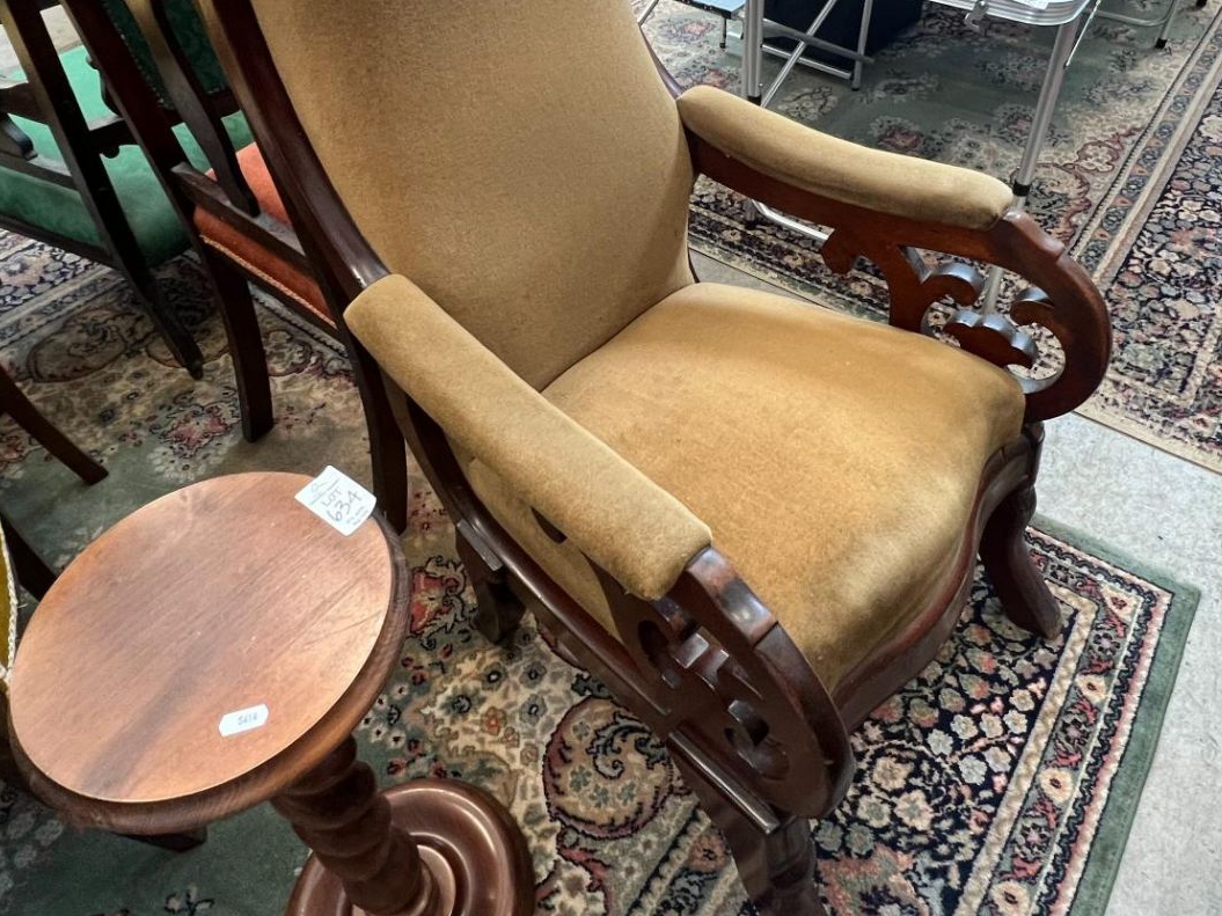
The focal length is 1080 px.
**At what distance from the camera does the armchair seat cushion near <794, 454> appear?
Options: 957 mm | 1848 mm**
957 mm

